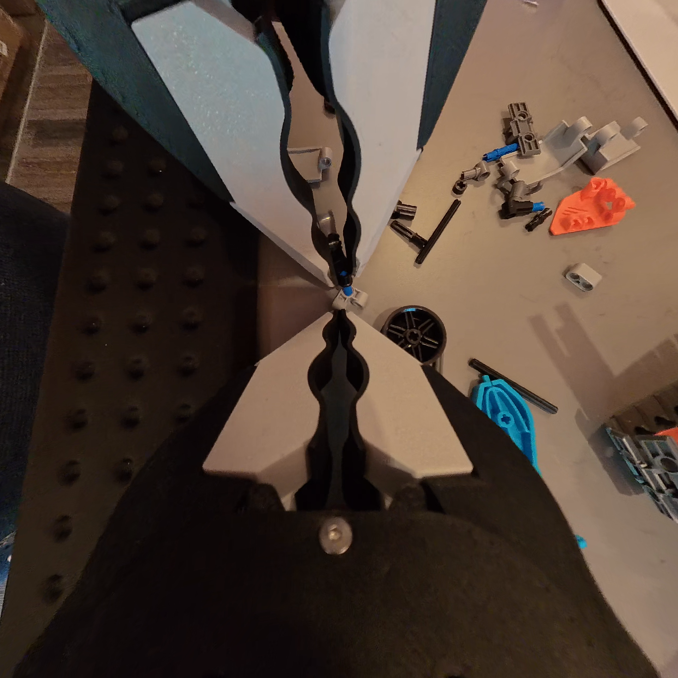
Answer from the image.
- deeper of the spot at (563, 132) and the spot at (132, 296): the spot at (563, 132)
- deeper of the small grey connector located at (346, 298) and the spot at (98, 72): the small grey connector located at (346, 298)
- deeper of the spot at (273, 115) and the spot at (580, 440): the spot at (580, 440)
